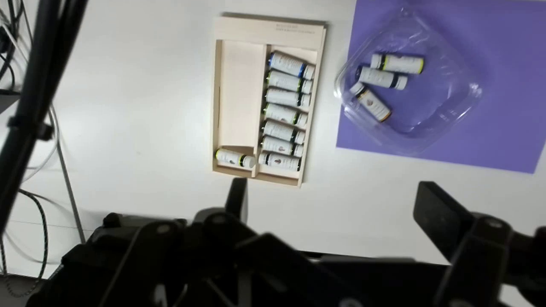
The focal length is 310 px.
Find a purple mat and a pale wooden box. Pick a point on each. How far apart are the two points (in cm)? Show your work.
Purple mat: at (512, 115), depth ≈ 50.0 cm
Pale wooden box: at (249, 30), depth ≈ 51.6 cm
Gap in the image plane ≈ 44.3 cm
Depth gap = 51.6 - 50.0 = 1.6 cm
Distance = √(gap in the image plane² + depth gap²) = √(44.3² + 1.6²) = 44.3 cm
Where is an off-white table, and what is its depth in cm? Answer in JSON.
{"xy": [162, 111], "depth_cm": 61.8}
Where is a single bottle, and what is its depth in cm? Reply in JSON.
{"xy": [230, 158], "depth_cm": 58.4}
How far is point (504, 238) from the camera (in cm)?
10.6
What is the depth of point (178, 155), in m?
0.644
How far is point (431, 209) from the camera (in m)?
0.143
